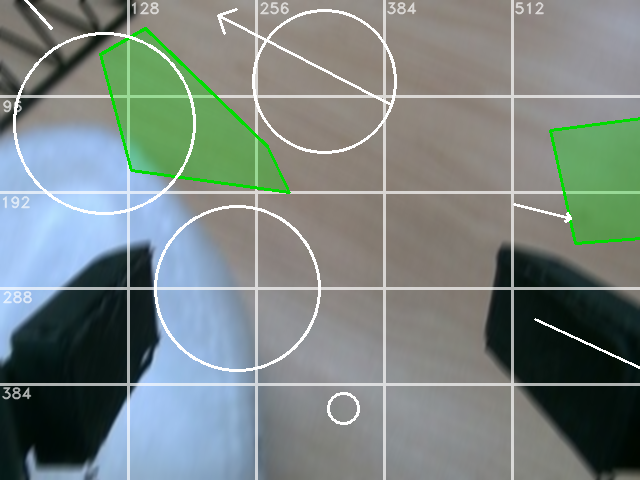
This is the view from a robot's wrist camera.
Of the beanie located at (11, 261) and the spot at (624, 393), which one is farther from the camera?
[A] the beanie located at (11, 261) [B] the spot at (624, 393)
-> A
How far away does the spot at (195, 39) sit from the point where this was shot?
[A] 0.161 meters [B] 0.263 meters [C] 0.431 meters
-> B
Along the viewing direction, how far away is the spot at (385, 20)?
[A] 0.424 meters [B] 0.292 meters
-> B
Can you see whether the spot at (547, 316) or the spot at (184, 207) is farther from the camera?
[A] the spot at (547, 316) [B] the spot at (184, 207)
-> B
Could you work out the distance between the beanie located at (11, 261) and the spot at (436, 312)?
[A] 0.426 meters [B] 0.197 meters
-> B
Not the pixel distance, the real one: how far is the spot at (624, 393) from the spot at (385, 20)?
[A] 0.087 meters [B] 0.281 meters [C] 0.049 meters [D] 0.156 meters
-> B
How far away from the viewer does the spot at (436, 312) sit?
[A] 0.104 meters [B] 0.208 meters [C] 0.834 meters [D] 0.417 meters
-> B
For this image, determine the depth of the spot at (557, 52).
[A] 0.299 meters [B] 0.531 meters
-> A
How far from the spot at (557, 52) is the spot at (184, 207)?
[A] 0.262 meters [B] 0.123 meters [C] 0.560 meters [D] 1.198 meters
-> A
